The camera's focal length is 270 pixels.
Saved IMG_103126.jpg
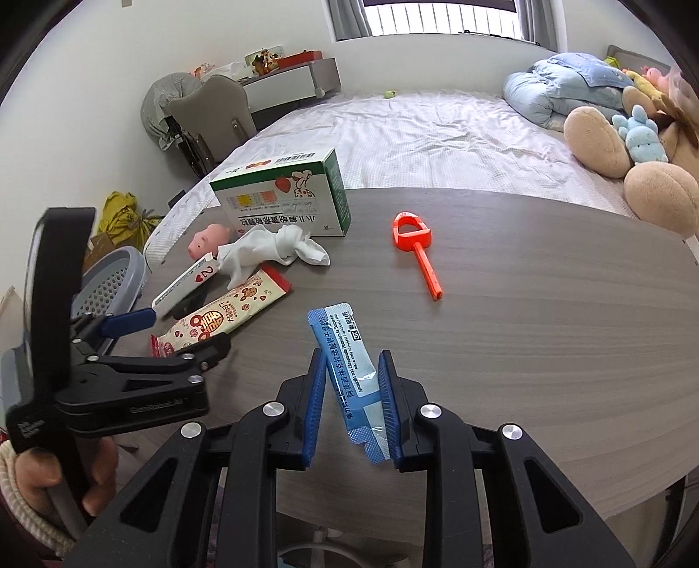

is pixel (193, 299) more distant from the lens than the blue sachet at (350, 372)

yes

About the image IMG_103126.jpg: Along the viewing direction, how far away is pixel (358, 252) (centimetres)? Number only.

22.9

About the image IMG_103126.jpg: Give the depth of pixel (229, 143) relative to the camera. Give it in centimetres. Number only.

111.6

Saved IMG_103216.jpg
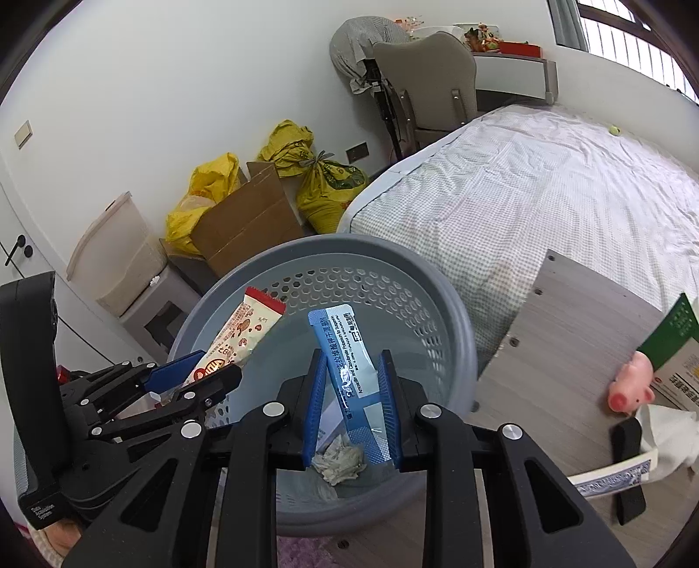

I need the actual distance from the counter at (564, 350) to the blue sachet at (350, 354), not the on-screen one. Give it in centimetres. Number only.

16.2

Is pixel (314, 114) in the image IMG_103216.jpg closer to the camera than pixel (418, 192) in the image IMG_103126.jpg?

no

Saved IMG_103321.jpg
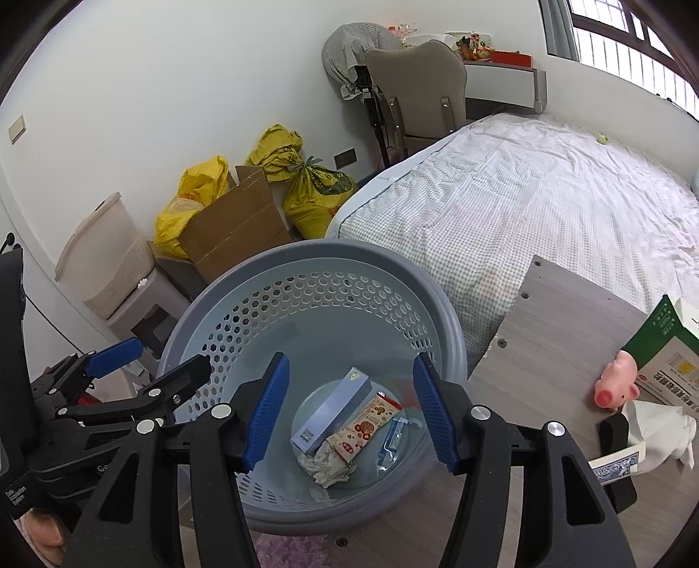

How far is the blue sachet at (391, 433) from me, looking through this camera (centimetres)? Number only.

36.6

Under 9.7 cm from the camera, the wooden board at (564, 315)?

no

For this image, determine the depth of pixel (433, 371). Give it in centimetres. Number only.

10.3

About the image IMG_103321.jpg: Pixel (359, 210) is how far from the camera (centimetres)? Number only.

52.8

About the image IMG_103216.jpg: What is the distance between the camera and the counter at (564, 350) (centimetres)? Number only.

15.2

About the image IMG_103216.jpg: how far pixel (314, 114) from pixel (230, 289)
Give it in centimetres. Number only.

127.3

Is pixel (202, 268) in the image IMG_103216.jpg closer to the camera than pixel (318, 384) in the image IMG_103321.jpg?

no

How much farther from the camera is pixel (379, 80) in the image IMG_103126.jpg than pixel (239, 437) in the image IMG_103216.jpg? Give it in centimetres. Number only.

116.3

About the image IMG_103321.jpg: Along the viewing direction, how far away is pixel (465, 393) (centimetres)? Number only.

8.8

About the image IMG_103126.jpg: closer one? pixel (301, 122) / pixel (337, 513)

pixel (337, 513)

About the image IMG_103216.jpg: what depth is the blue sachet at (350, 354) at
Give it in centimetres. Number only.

12.9

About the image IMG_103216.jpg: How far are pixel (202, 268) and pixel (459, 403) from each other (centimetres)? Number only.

122.5

